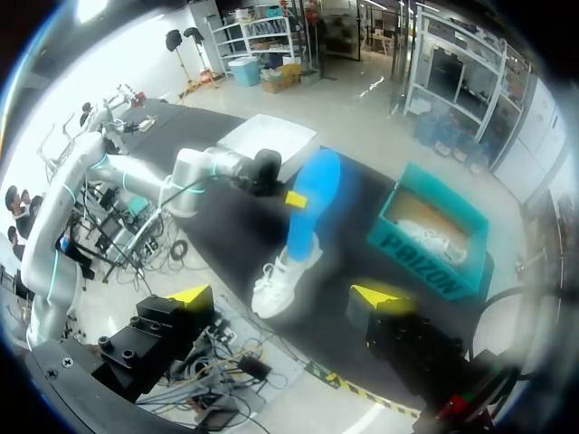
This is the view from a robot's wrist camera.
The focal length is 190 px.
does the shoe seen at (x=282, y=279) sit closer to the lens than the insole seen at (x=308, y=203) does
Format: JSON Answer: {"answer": false}
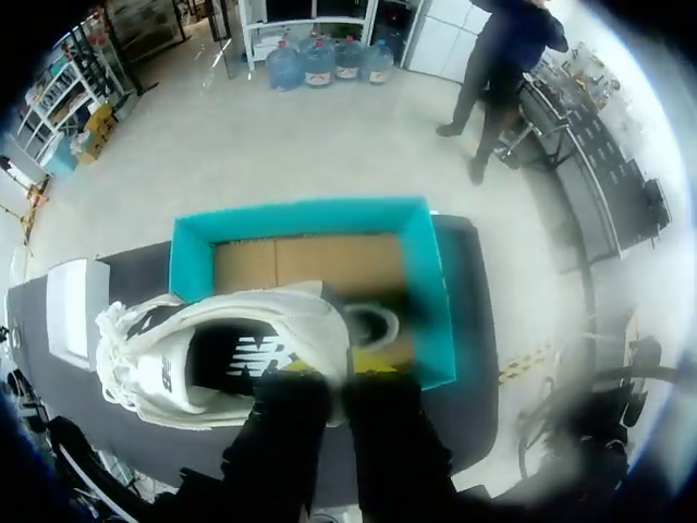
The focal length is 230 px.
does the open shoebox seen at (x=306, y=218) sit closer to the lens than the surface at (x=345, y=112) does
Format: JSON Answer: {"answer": true}
